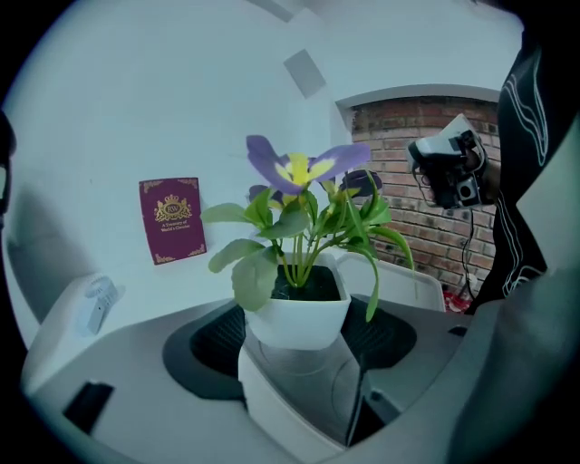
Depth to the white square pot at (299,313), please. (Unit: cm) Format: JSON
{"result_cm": 6.3}
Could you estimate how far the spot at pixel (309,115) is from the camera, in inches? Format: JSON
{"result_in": 22.2}
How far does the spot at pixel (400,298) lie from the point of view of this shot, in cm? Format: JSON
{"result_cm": 17.8}
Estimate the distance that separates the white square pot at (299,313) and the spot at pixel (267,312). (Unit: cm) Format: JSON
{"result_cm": 1.7}
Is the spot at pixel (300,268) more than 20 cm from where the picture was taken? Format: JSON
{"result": false}
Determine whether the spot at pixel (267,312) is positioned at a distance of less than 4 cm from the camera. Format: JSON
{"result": false}
